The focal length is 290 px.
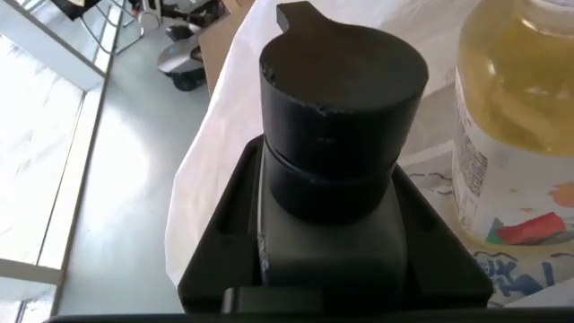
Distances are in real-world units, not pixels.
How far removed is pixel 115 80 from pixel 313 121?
2.72 metres

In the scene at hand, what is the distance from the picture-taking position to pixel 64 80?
2.38m

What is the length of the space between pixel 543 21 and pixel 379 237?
68 millimetres

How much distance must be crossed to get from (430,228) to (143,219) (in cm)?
153.4

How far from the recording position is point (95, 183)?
1.71 meters

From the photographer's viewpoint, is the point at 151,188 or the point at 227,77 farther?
the point at 151,188

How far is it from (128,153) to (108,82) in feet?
3.29

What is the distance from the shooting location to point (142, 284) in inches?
47.83

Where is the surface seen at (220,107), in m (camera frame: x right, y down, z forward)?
(-0.031, -0.025, 0.138)

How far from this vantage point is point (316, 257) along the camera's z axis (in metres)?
0.07

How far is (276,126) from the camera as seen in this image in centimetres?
6.3

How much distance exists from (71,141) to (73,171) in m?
0.38

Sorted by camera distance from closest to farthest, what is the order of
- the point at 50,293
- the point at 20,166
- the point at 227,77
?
1. the point at 227,77
2. the point at 50,293
3. the point at 20,166

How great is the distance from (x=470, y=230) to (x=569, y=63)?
12.1 centimetres

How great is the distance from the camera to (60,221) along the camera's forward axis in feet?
5.36

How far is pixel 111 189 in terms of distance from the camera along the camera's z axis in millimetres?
1619

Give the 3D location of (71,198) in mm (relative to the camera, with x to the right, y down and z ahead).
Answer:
(-1258, 232, 1704)

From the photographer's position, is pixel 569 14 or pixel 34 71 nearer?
pixel 569 14

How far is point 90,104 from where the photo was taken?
2271 mm

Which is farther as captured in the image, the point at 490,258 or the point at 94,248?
the point at 94,248

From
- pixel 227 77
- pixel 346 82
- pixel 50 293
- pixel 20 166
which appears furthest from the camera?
pixel 20 166

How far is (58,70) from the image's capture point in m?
2.29

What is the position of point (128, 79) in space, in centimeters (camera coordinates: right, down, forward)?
(-120.4, -61.4, 223.7)
